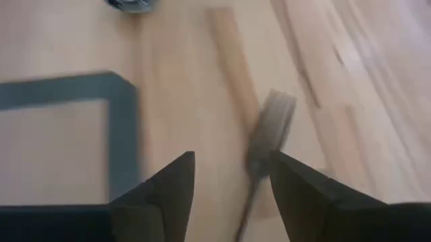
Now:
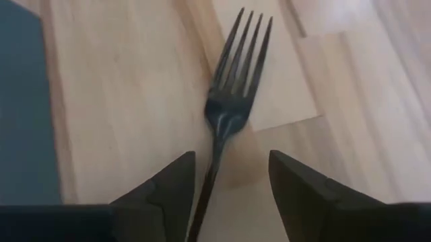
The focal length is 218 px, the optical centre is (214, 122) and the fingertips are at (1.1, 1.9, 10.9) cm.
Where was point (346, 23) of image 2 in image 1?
[351, 98]
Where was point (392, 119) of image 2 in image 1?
[387, 172]
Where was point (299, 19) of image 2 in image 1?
[315, 95]
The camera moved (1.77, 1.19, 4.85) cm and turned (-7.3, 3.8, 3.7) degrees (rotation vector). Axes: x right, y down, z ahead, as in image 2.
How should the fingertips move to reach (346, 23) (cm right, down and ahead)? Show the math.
Same point in image 1: (351, 98)
Lens distortion: small
With the camera's turn undone = (351, 98) rotated by (7.3, -3.8, -3.7) degrees = (332, 63)
Disparity in y = 63 - 23 = 40 px
Pixels from centre = 63 - 122 = -59 px
Depth = (focal length · move down - pixels from centre · move ahead) / disparity = (218 · 1.19 - (-59) · 4.85) / 40 = (259.42 - (-286.15)) / 40 = 545.57 / 40 = 13.6 cm
Right of the camera = (x - centre x) · depth / focal length = (346 - 214) · 13.6 / 218 = 8.2 cm
Down from the camera = (y - centre y) · depth / focal length = (23 - 122) · 13.6 / 218 = -6.2 cm
From the fingertips = (right, down, depth) - fingertips = (8.2, -6.2, 13.6) - (1.1, 1.9, 10.9) = (7.1, -8.1, 2.7) cm
Between the fingers? no
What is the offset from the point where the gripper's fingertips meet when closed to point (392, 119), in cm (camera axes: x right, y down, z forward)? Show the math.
Same point in image 1: (387, 172)
Lens distortion: small
With the camera's turn undone = (387, 172) rotated by (7.3, -3.8, -3.7) degrees = (364, 132)
Disparity in x = 364 - 392 = -28 px
Pixels from centre = 364 - 214 = 150 px
Depth = (focal length · move right - pixels from centre · move ahead) / disparity = (218 · 1.77 - 150 · 4.85) / (-28) = (385.86 - 727.5) / (-28) = -341.64 / (-28) = 12.2 cm
Right of the camera = (x - centre x) · depth / focal length = (392 - 214) · 12.2 / 218 = 10.0 cm
Down from the camera = (y - centre y) · depth / focal length = (119 - 122) · 12.2 / 218 = -0.2 cm
From the fingertips = (right, down, depth) - fingertips = (10.0, -0.2, 12.2) - (1.1, 1.9, 10.9) = (8.9, -2.1, 1.3) cm
Between the fingers? no
